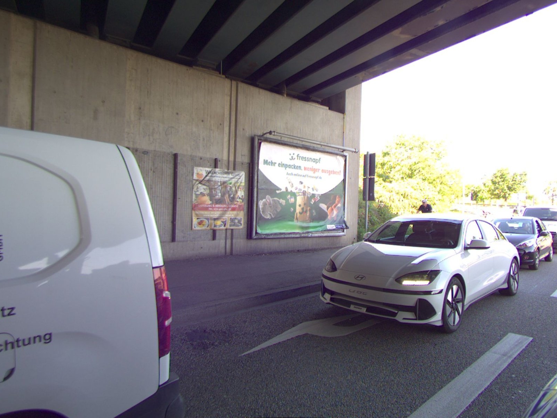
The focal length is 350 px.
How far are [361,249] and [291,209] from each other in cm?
519

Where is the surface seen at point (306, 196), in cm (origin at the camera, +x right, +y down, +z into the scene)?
(87, -36, 1062)

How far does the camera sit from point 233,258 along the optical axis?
28.2 ft

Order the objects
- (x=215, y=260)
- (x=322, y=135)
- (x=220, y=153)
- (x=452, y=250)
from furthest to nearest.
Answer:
(x=322, y=135) > (x=220, y=153) > (x=215, y=260) > (x=452, y=250)

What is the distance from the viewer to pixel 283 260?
8589 millimetres

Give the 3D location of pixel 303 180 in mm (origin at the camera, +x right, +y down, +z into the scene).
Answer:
(746, -820, 10501)

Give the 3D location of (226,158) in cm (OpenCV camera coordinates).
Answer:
(-135, -127, 904)

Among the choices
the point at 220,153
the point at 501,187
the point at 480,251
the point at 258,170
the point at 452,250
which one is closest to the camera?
the point at 452,250

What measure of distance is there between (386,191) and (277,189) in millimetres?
41075

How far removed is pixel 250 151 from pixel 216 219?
6.82ft

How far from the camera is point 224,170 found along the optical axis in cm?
894

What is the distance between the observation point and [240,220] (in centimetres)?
927

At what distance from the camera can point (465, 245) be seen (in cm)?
488

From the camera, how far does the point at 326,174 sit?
11.2 metres

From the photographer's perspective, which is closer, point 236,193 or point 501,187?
point 236,193

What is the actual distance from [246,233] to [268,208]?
0.94m

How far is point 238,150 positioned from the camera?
9.22 m

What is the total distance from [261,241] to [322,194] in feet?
8.67

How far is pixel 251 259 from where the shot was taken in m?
8.51

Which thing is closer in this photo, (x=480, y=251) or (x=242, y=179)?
(x=480, y=251)

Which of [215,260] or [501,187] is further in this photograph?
[501,187]

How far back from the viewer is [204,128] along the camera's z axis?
28.2 feet

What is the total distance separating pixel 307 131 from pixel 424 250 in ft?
22.4
